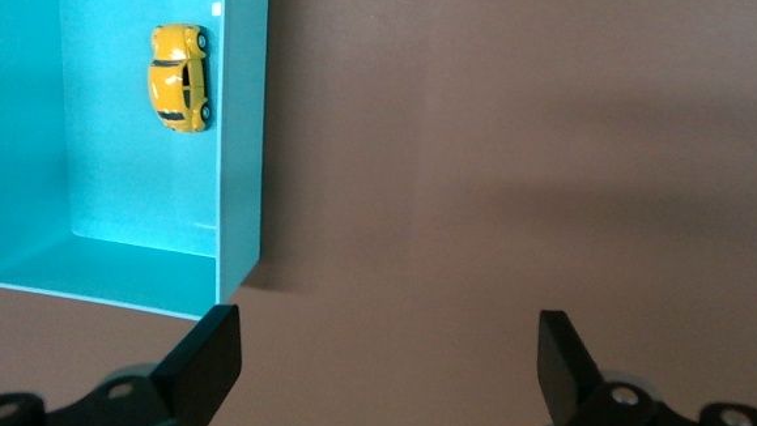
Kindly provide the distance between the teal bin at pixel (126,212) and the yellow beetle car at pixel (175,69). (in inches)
7.4 in.
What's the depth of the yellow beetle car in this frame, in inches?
18.4 in.
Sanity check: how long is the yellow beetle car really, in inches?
4.0 in.
